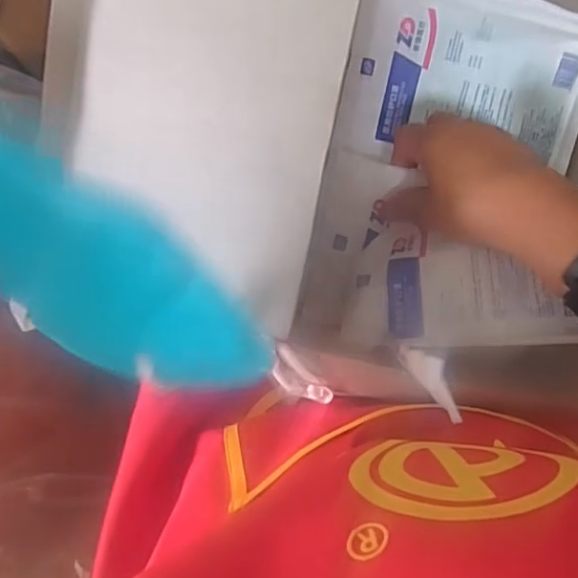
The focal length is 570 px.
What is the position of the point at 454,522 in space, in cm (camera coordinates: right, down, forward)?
(5.0, 7.0, 16.1)

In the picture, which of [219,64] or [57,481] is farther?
[57,481]

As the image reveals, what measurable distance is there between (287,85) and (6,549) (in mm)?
387

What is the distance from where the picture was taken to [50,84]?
0.383 m

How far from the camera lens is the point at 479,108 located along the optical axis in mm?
435

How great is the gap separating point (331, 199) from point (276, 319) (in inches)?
6.00

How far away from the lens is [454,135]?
0.337 metres

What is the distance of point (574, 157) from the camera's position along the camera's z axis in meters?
0.444

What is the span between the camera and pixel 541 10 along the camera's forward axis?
409 mm

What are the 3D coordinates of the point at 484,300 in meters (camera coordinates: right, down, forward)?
(0.127, 0.008, 0.351)

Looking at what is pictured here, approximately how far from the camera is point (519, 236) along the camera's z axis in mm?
314

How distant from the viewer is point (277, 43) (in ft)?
1.036

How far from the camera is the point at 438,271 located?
0.368 m

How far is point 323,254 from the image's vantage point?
0.438 metres

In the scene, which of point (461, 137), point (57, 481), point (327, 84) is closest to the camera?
point (327, 84)

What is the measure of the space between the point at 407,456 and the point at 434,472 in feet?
0.065

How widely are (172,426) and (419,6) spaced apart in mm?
344

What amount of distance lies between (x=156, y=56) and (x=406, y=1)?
0.184m

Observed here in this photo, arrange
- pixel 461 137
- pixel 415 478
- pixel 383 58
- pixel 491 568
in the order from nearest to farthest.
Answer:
pixel 491 568 → pixel 415 478 → pixel 461 137 → pixel 383 58

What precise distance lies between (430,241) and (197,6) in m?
0.198

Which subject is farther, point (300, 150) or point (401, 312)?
point (401, 312)

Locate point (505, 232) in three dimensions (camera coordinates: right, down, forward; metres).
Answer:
(0.127, -0.032, 0.319)

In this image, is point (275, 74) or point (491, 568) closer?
point (491, 568)
